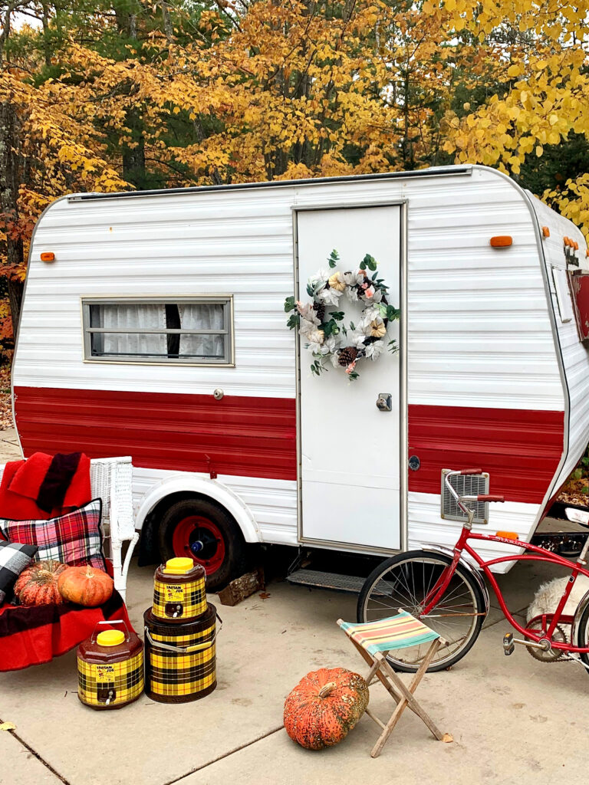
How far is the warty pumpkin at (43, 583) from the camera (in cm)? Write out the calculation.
Edge pixels: (14, 596), (61, 596)
Actual size ≈ 26.6 cm
Apparent size = 61 − 14 = 47 px
Focal length ≈ 760 px
Distance from the camera = focal length × actual size / apparent size = 760 × 26.6 / 47 = 430.1 cm
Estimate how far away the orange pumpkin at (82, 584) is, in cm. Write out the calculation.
Edge pixels: (57, 586), (113, 586)
Actual size ≈ 31.5 cm
Apparent size = 113 − 57 = 56 px
Distance from the camera = focal length × actual size / apparent size = 760 × 31.5 / 56 = 427.5 cm
